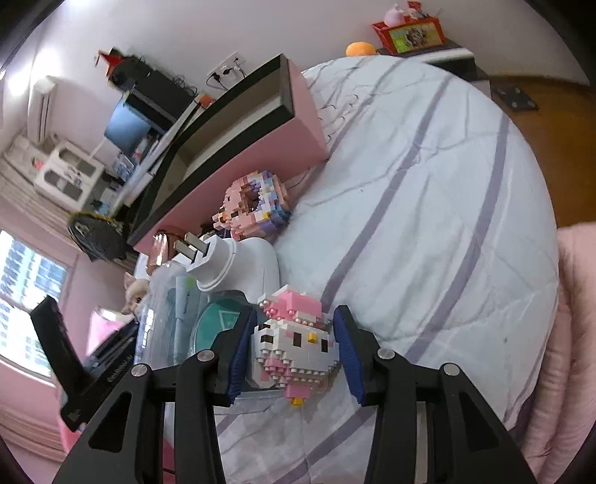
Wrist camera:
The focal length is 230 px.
[INFO] closer to viewer the block-built donut @ (253, 204) vs the white charger plug @ (230, 260): The white charger plug
[INFO] the point at (453, 180) camera range: 102 millimeters
[INFO] the point at (400, 344) depth (from camera): 91 millimeters
